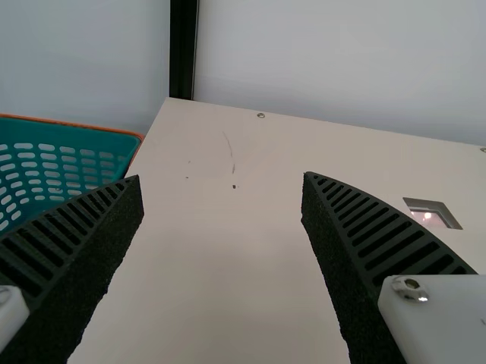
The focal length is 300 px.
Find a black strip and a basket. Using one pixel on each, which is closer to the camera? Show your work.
Black strip: at (183, 14), depth ≈ 44.8 cm
Basket: at (53, 161), depth ≈ 52.2 cm
Compare the depths: 44.8 < 52.2
Closer: black strip
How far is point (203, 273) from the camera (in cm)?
26.3
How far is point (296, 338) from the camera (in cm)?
23.2
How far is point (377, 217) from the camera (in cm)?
9.8
